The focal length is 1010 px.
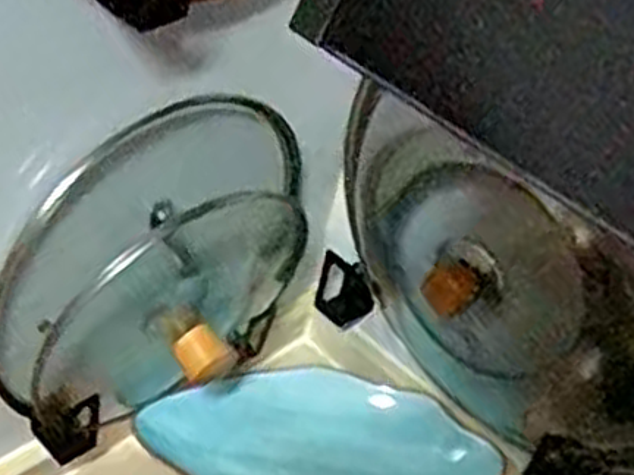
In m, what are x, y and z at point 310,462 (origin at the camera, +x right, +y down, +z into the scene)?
(-0.005, 0.182, 0.816)

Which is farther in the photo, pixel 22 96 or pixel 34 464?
pixel 34 464

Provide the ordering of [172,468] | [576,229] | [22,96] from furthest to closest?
[172,468]
[576,229]
[22,96]

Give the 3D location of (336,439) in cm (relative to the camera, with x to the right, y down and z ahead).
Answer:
(1.6, 16.4, 82.3)

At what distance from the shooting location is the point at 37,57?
0.576 meters

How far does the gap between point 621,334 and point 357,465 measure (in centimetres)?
23.4

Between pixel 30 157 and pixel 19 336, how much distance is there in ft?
0.460

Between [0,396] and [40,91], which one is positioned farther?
[0,396]

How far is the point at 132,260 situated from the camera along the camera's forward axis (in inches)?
25.41

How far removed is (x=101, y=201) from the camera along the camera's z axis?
67.2 centimetres

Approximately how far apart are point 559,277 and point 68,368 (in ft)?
1.142

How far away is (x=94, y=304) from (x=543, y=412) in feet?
1.099

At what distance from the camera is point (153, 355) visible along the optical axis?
77.2cm

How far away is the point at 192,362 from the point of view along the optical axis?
2.407 ft

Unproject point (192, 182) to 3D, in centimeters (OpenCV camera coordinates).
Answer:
(-8.9, -3.9, 72.5)

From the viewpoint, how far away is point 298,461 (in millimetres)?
815

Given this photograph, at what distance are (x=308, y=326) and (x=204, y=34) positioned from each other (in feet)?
1.262

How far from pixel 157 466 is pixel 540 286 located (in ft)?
1.059

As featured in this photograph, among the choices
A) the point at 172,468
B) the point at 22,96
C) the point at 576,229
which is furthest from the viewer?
the point at 172,468

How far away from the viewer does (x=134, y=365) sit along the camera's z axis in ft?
2.519

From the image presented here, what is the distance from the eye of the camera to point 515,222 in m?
0.703

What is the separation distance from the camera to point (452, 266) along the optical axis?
0.708 m

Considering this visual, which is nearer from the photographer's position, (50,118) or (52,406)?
(50,118)
